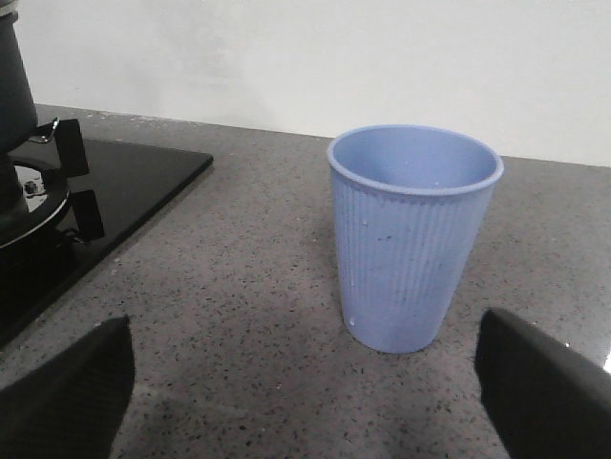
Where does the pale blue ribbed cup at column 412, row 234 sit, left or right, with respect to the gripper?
Easy: right.
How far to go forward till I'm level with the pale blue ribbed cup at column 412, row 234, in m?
About 0.083 m, forward only.
